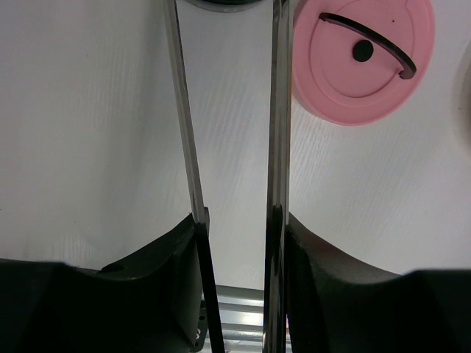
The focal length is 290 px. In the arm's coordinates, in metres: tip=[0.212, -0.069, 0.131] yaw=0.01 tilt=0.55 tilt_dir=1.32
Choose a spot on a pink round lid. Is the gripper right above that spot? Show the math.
Pink round lid: pixel (357, 56)
Where the gripper would land: (222, 154)
Error right in the image: about 0.109 m
Error up in the image: about 0.080 m
Image right, in the arm's axes = (cos(yaw), sin(yaw)) = (cos(0.01), sin(0.01)) = (1.000, 0.010)
Image up, in the arm's axes = (-sin(yaw), cos(yaw)) = (-0.010, 1.000)
Move = error right * image right + error up * image up = 0.109 * (1.000, 0.010) + 0.080 * (-0.010, 1.000) = (0.108, 0.081) m
New position = tip + move = (0.212, -0.069) + (0.108, 0.081) = (0.320, 0.012) m
Distance to move = sqrt(0.108^2 + 0.081^2) = 0.135 m
Lined up (within 0.02 m)? 0.135 >= 0.02, so no
